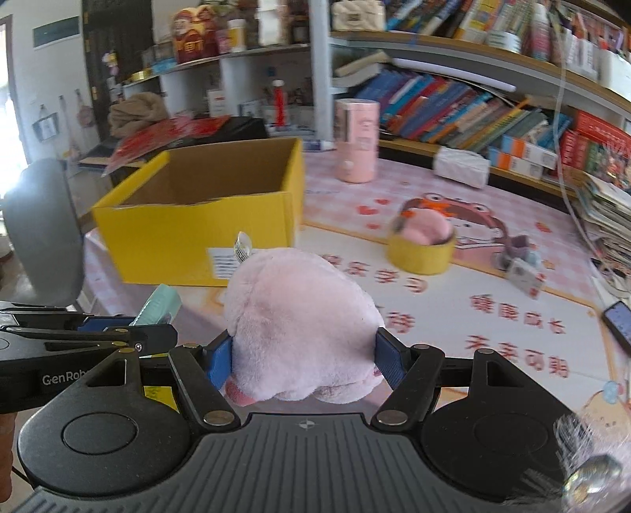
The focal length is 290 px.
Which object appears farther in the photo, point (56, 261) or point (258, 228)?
point (56, 261)

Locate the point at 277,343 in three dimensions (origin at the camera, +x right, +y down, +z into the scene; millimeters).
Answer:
(-11, 32, 112)

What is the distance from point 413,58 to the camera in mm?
589

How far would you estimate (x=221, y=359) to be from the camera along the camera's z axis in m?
0.10

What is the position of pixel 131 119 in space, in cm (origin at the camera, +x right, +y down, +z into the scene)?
(-73.9, -60.9, 99.5)

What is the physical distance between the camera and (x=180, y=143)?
70.4 cm

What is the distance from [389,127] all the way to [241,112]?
54.4cm

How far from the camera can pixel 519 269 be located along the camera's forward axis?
29.5 centimetres

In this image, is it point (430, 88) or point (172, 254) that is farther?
point (430, 88)

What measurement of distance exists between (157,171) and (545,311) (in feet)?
1.90

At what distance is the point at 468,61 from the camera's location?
52.2cm

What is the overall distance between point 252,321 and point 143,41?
1.91m

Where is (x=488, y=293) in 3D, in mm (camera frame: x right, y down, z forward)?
(219, 37, 301)

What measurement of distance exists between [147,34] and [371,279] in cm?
181.8

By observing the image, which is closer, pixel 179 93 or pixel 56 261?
pixel 56 261

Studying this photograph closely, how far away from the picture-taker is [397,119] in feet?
2.20

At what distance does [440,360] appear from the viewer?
0.269 feet

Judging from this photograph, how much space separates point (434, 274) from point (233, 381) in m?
0.29

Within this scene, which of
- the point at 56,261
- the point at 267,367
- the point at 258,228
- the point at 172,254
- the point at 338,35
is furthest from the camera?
the point at 56,261

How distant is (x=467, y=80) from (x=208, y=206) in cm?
66.2

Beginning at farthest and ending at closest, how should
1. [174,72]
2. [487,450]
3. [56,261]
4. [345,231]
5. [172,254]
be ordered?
[174,72]
[56,261]
[345,231]
[172,254]
[487,450]

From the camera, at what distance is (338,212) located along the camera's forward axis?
1.511 ft

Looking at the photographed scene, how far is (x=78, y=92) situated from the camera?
1589 millimetres
